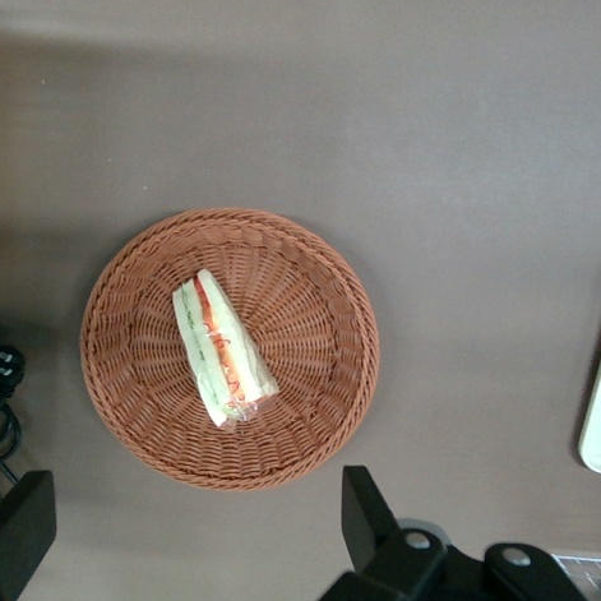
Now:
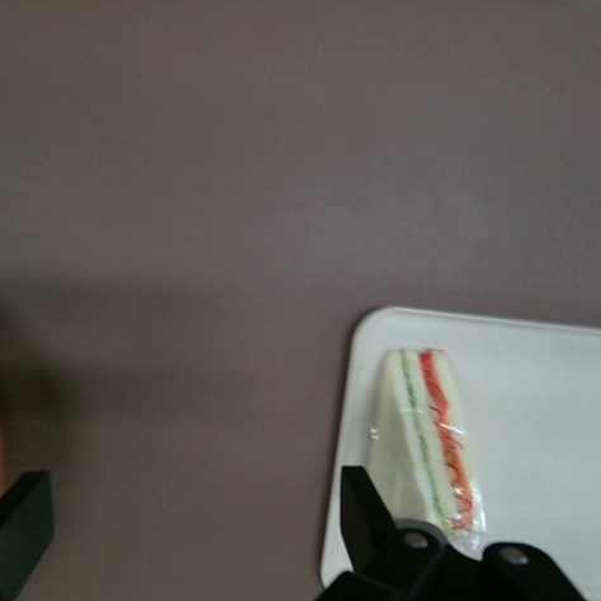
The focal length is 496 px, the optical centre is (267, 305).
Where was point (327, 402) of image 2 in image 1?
[598, 317]
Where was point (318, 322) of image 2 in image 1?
[598, 254]
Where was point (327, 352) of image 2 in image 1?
out of view
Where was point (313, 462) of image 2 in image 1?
[581, 363]
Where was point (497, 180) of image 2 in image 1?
out of view
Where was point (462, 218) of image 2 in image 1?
out of view
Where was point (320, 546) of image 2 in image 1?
[580, 428]
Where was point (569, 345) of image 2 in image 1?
out of view
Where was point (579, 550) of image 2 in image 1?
out of view
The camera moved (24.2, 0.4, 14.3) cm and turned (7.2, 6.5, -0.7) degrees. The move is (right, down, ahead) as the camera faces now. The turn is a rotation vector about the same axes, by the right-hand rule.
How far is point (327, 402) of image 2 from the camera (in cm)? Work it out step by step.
Same point in image 1: (598, 317)
Lens distortion: small
Corrected for the turn = (598, 317) rotated by (-7.2, -6.5, 0.7) degrees = (525, 381)
Disparity in x = 525 − 327 = 198 px
Pixels from centre = 525 − 267 = 258 px
Depth = (focal length × move right − pixels from centre × move ahead) ÷ disparity = (496 × 24.2 − 258 × 14.3) ÷ 198 = (12003.2 − 3689.4) ÷ 198 = 8313.8 ÷ 198 = 42.0 cm
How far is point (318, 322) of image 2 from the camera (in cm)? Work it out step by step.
Same point in image 1: (598, 254)
Lens distortion: small
Corrected for the turn = (598, 254) rotated by (-7.2, -6.5, 0.7) degrees = (521, 321)
Disparity in x = 521 − 318 = 203 px
Pixels from centre = 521 − 267 = 254 px
Depth = (focal length × move right − pixels from centre × move ahead) ÷ disparity = (496 × 24.2 − 254 × 14.3) ÷ 203 = (12003.2 − 3632.2) ÷ 203 = 8371 ÷ 203 = 41.2 cm
